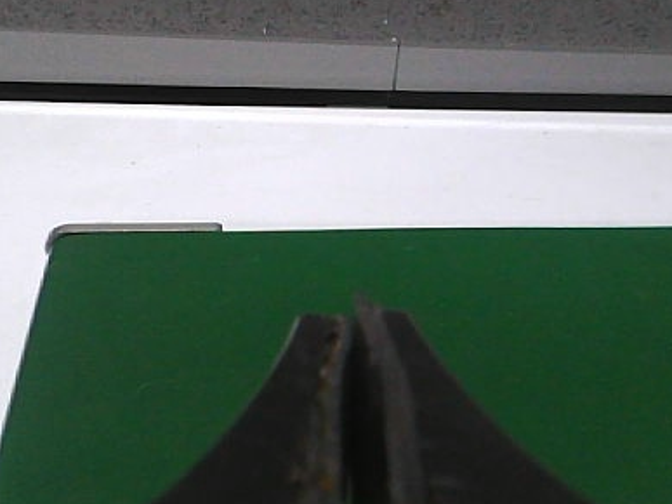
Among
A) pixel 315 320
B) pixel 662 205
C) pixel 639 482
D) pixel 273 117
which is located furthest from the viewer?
pixel 273 117

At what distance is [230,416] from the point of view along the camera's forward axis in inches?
13.78

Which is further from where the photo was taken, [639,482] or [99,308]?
[99,308]

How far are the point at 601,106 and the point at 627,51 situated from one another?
1.91 inches

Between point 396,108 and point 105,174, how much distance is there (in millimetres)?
202

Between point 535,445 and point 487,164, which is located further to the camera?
point 487,164

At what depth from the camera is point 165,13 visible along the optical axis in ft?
1.73

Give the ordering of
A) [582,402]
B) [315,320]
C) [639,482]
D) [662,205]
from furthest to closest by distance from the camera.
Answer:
1. [662,205]
2. [582,402]
3. [639,482]
4. [315,320]

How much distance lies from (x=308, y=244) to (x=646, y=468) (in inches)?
6.72

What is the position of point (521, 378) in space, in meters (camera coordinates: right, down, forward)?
(0.076, 0.051, 0.356)

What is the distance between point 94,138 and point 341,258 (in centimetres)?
23.3

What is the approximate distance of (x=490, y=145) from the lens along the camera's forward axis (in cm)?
56.6

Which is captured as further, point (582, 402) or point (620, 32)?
point (620, 32)

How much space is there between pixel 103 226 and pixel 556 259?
213mm

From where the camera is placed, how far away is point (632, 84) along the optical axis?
1.941 ft

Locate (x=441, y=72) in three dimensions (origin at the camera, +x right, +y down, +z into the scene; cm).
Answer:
(7.3, -12.4, 57.7)

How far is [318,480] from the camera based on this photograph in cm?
7.7

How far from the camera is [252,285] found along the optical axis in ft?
1.25

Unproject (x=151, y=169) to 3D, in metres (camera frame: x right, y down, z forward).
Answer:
(-0.115, -0.052, 0.533)

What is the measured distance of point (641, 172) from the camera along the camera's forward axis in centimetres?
55.3

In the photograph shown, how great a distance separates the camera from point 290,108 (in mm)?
582

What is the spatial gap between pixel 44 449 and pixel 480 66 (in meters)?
0.38

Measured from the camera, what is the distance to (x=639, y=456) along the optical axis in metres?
0.33
